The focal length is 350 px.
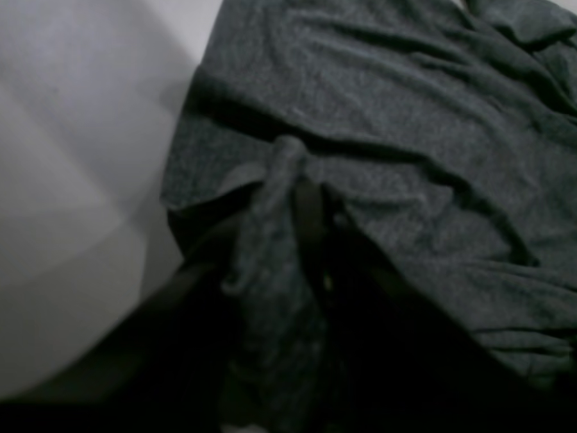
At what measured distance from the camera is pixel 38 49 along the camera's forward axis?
0.213 m

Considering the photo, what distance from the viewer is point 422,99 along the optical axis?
0.293 m

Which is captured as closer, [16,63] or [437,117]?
[16,63]

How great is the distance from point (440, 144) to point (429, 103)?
1.40 inches

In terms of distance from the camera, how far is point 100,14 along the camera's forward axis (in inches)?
9.01

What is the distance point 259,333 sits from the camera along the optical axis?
0.276ft

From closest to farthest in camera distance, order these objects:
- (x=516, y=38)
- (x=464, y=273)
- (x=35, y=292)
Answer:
(x=35, y=292) → (x=464, y=273) → (x=516, y=38)

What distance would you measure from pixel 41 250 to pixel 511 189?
0.353 meters

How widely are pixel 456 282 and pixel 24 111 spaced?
298 mm

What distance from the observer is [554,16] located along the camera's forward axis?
352 mm

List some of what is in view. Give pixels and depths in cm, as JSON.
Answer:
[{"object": "bare table", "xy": [12, 151], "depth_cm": 19.6}, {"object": "t-shirt", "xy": [449, 120], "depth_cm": 29.7}]

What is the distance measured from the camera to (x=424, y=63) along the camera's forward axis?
0.299 metres

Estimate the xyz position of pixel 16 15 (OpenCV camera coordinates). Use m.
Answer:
(-0.166, -0.123, 0.213)

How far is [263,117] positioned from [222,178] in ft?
0.173

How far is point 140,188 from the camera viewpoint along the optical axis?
21.2cm

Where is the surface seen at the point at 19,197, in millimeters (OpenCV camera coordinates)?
(-149, -10, 193)

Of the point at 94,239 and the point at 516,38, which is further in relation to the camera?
the point at 516,38

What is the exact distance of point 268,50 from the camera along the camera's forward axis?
259mm
